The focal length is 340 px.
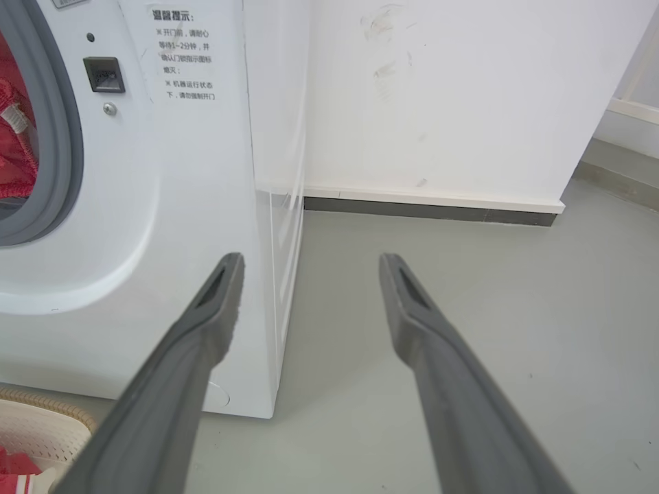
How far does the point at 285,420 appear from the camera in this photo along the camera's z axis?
516 millimetres

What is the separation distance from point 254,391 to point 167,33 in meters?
0.40

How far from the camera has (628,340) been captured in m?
0.67

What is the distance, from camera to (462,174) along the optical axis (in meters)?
0.89

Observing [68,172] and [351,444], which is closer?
[68,172]

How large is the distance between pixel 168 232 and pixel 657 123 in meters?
1.58

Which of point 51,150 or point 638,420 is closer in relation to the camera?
point 51,150

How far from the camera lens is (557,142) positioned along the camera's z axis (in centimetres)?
81.9

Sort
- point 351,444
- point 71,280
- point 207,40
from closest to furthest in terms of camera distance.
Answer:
point 207,40, point 71,280, point 351,444

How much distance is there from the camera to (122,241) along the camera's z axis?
0.980 feet

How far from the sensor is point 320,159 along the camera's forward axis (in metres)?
0.89

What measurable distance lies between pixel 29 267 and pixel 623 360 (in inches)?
36.45

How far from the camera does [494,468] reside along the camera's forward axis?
56 mm

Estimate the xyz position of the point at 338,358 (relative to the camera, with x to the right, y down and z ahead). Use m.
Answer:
(0.016, 0.200, 0.610)

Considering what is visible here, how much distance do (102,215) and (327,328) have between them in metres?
0.47

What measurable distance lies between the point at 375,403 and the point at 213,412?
10.08 inches

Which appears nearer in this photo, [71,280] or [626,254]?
[71,280]

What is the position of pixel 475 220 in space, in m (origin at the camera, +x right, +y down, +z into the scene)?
(0.405, -0.075, 0.968)

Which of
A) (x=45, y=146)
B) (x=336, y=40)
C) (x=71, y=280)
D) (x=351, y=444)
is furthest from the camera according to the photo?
(x=336, y=40)

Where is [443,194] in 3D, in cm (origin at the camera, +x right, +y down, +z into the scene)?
(30.3, -14.1, 92.1)

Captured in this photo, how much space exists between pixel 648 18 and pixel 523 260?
0.54 m

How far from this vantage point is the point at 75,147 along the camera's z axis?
0.25 m

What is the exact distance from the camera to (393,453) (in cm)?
48.9
